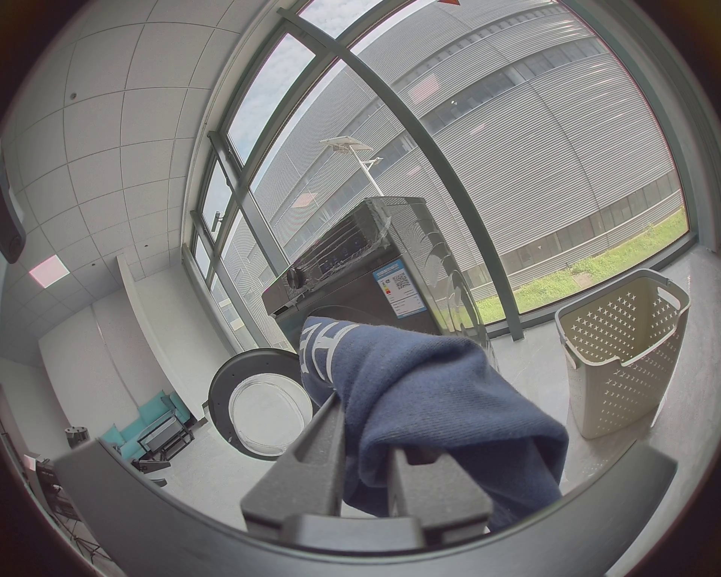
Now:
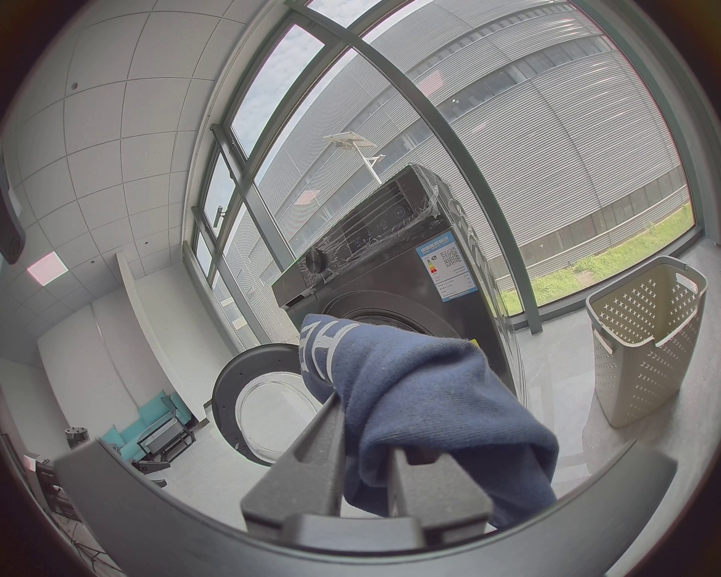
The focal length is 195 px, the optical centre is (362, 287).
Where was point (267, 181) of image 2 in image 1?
[265, 185]
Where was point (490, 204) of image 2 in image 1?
[470, 215]
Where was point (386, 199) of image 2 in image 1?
[347, 230]
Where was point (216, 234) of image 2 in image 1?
[215, 238]
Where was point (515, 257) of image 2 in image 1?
[495, 265]
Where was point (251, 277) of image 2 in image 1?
[249, 277]
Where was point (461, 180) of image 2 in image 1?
[444, 190]
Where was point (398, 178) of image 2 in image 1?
[355, 212]
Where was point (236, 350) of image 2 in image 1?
[233, 350]
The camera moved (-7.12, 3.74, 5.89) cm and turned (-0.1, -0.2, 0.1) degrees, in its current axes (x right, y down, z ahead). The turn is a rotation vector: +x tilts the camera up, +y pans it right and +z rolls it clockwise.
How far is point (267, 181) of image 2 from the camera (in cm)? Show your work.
Match in image 1: (265, 185)
Lens distortion: too large to triangulate
Depth by eye ≈ 153.6 cm
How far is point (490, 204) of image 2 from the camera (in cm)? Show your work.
Match in image 1: (470, 215)
Lens distortion: too large to triangulate
Depth by eye ≈ 71.4 cm
